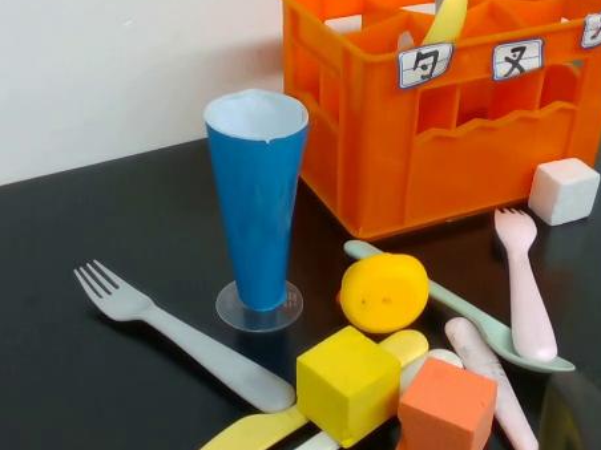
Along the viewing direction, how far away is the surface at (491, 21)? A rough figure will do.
57 cm or so.
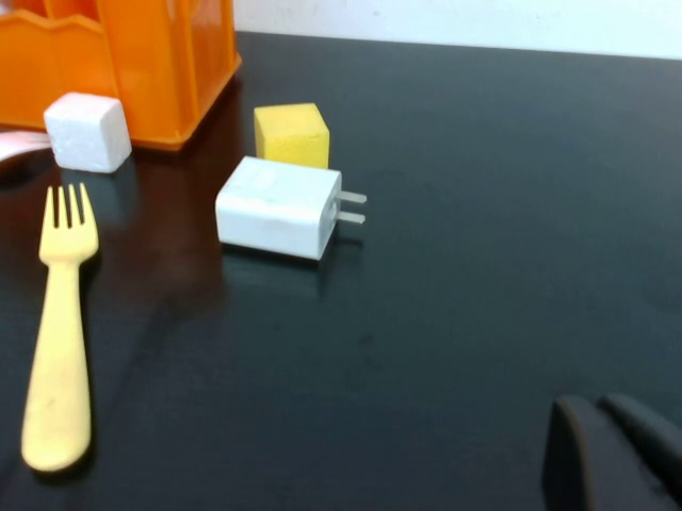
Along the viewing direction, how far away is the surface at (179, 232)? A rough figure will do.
34 cm or so.
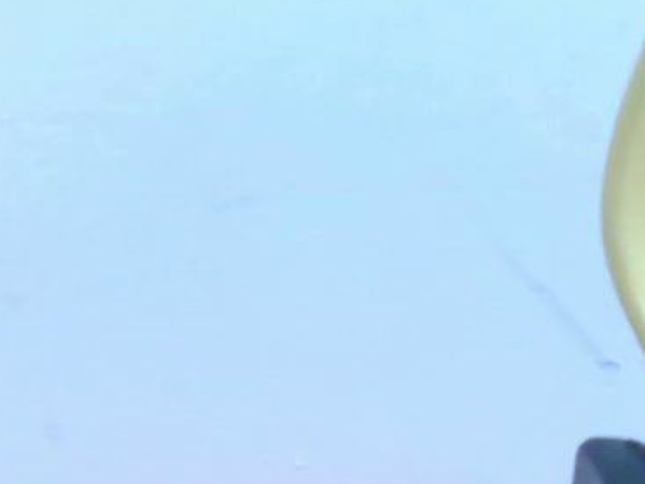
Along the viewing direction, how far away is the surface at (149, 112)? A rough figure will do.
27 cm or so.
